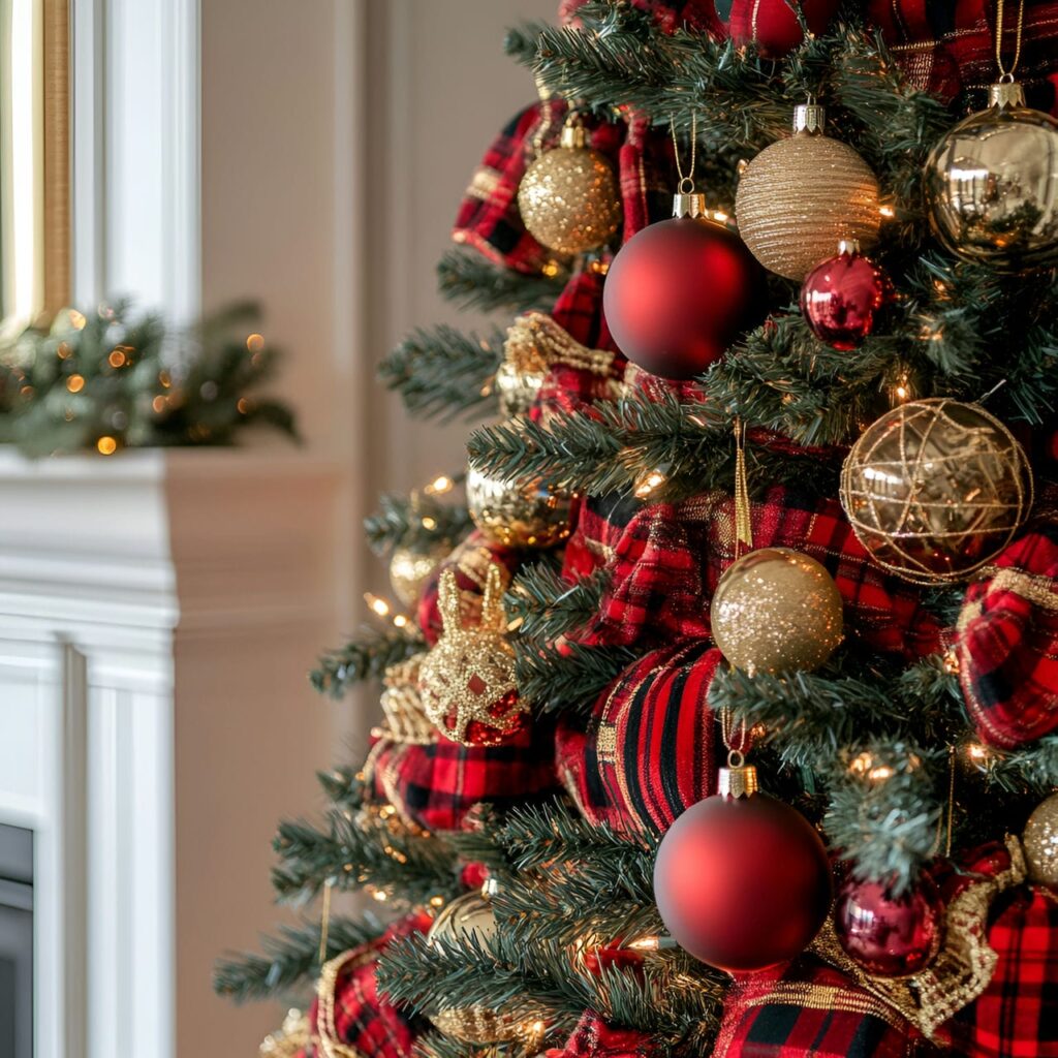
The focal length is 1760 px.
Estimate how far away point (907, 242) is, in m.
0.818
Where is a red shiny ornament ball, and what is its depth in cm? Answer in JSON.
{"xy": [743, 882], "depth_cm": 75.0}
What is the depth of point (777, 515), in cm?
85.0
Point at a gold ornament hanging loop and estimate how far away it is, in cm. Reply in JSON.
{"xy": [694, 151], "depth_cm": 85.1}
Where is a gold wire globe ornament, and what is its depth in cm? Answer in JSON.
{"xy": [936, 490], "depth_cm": 73.6}
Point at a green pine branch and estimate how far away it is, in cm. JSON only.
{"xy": [289, 959], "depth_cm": 111.3}
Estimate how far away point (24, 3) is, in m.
1.351
